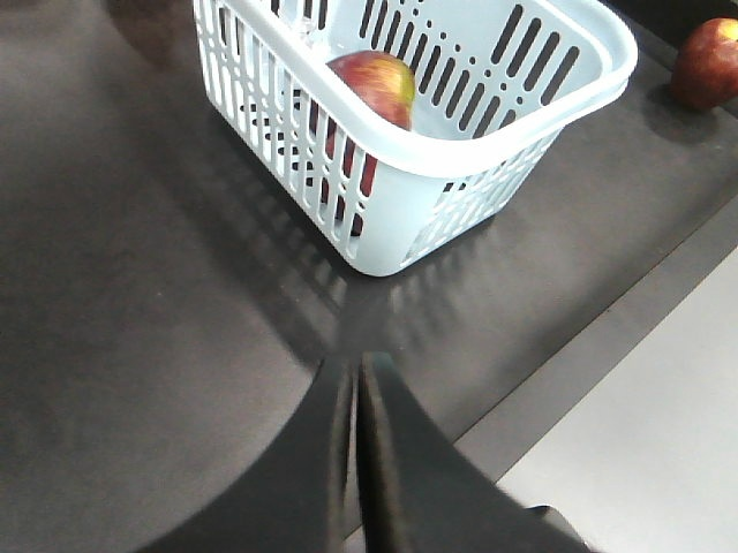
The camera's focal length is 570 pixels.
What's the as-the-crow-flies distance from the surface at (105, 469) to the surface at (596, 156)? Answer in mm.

449 mm or so.

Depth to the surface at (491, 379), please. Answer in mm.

364 mm.

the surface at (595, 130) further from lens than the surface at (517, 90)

yes

